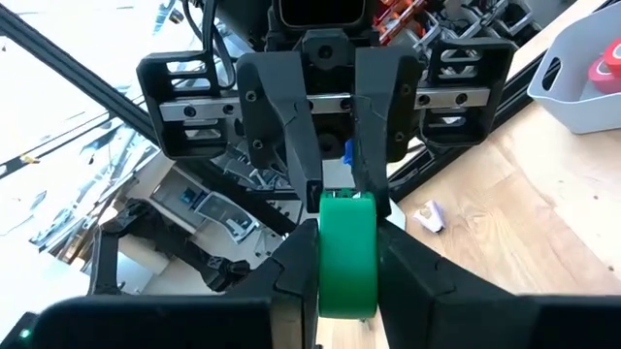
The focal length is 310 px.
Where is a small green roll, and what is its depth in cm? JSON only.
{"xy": [346, 254], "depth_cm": 8.8}
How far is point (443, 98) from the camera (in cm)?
16.7
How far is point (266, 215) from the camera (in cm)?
68.3
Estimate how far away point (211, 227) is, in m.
3.936
